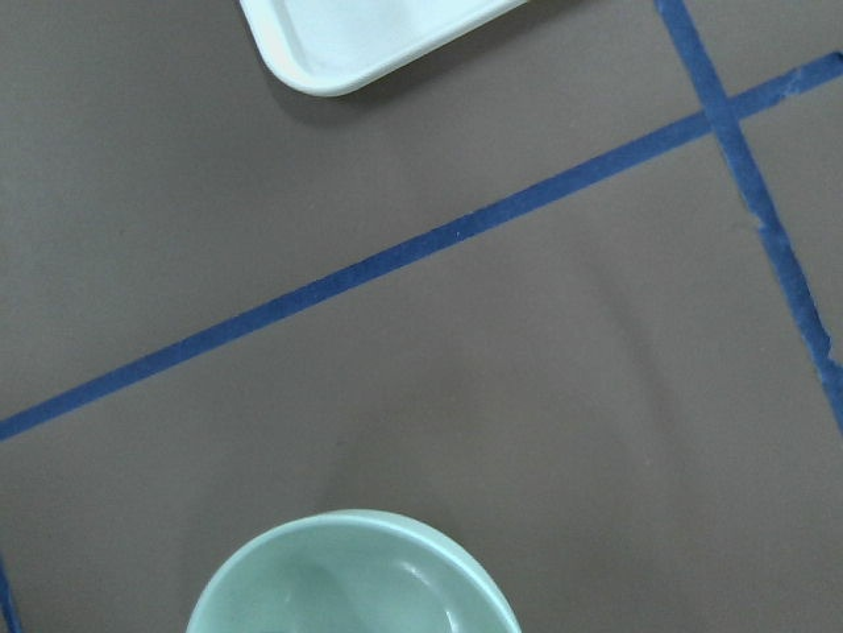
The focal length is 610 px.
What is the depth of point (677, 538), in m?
0.250
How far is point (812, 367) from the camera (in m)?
0.239
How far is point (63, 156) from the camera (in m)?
0.307
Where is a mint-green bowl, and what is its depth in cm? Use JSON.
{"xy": [349, 570], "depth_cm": 26.8}
